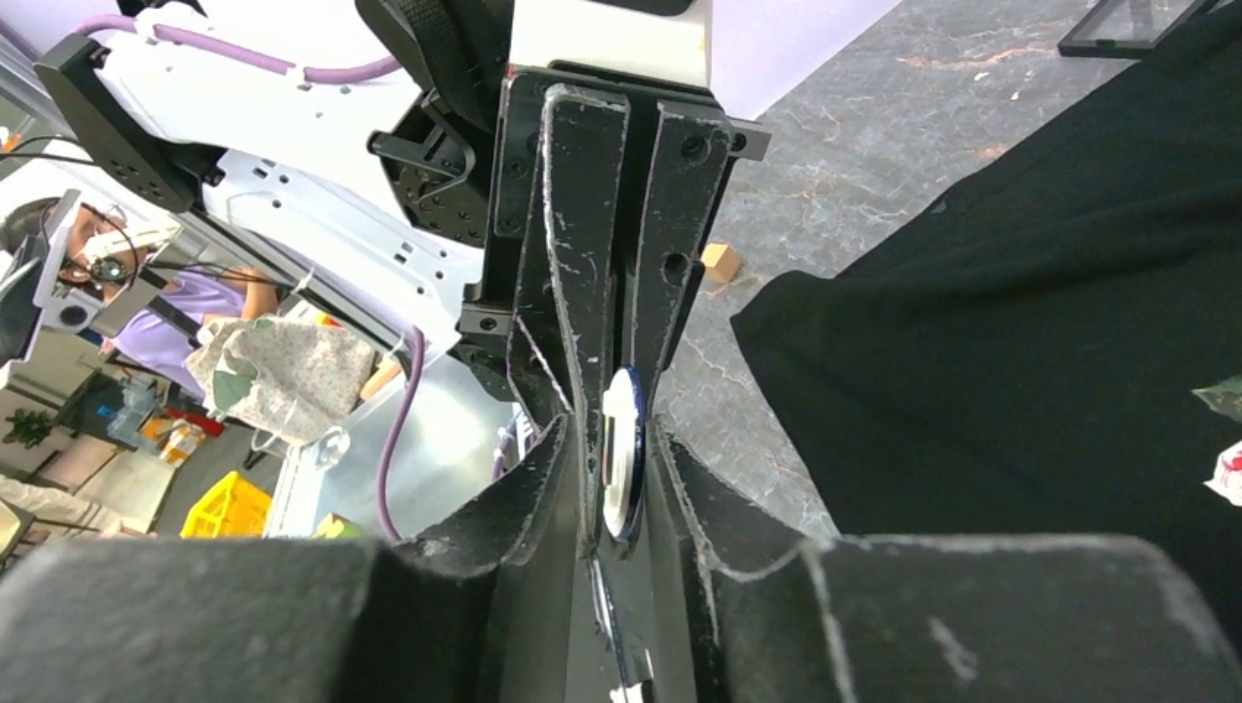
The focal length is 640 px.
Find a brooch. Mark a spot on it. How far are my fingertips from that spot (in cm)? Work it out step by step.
Where the fingertips would meet: at (611, 425), depth ~ 15.0 cm
Brooch: at (624, 447), depth ~ 16.0 cm
Ahead = object depth - fingertip depth = 16.0 - 15.0 = 1.0 cm
Right of the fingertips ~ 0.3 cm
Down from the fingertips ~ 0.7 cm
Straight-line distance = sqrt(ahead**2 + right**2 + down**2) = sqrt(1.0**2 + 0.3**2 + 0.7**2) = 1.3 cm
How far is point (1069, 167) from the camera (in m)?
0.407
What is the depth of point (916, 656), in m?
0.031
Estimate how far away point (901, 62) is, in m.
0.583
